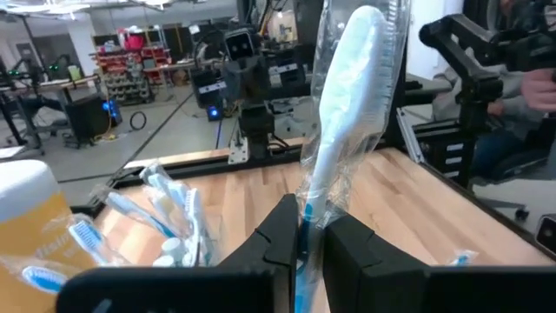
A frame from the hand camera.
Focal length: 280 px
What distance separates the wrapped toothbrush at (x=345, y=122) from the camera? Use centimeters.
8.8 cm
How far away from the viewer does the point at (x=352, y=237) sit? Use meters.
0.072 m
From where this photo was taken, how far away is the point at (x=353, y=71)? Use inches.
3.5 in
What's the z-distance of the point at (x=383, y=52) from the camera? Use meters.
0.089 m
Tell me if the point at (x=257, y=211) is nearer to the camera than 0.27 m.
no
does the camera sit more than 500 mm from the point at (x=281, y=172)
yes
